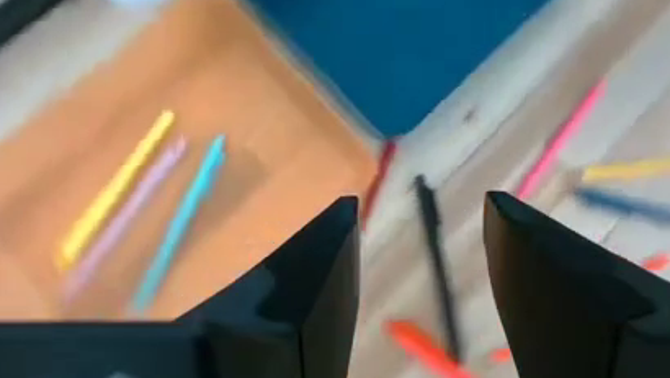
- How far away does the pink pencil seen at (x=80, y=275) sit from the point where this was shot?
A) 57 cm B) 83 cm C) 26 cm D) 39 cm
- D) 39 cm
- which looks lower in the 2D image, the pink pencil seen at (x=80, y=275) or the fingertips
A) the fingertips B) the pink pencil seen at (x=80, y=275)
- B) the pink pencil seen at (x=80, y=275)
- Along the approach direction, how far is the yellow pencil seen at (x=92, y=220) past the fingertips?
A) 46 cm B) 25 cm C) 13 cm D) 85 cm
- B) 25 cm
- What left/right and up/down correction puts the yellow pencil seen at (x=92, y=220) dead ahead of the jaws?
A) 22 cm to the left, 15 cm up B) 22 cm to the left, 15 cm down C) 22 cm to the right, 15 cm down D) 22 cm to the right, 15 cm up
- B) 22 cm to the left, 15 cm down
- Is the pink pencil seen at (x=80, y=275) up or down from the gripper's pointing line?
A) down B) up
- A) down
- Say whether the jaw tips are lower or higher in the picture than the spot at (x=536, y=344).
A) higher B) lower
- A) higher
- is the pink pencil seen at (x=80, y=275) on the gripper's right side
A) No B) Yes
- A) No
